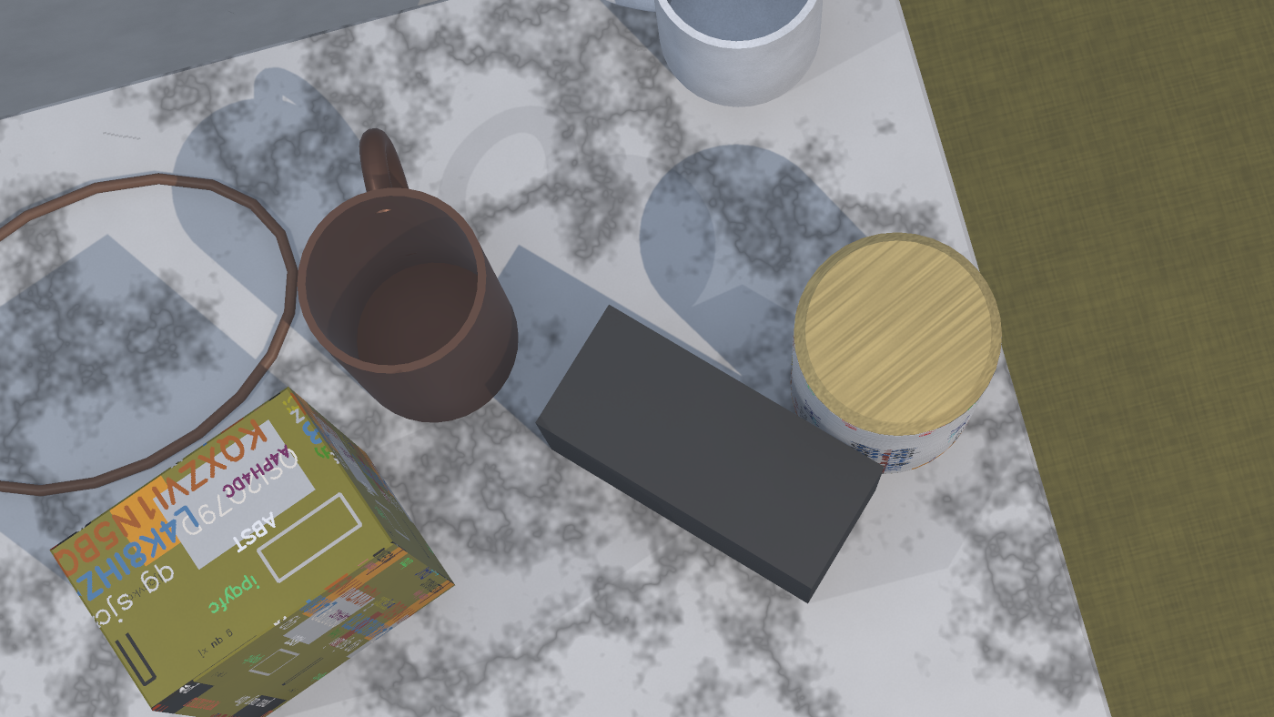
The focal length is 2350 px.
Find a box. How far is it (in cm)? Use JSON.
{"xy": [251, 566], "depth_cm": 78.2}
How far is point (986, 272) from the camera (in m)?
1.91
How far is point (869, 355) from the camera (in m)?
0.83
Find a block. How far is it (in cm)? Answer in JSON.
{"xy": [709, 453], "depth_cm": 87.3}
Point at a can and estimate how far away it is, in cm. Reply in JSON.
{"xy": [894, 348], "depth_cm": 83.5}
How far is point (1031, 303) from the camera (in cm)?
190.6
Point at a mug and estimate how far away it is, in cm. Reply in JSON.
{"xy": [407, 297], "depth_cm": 95.7}
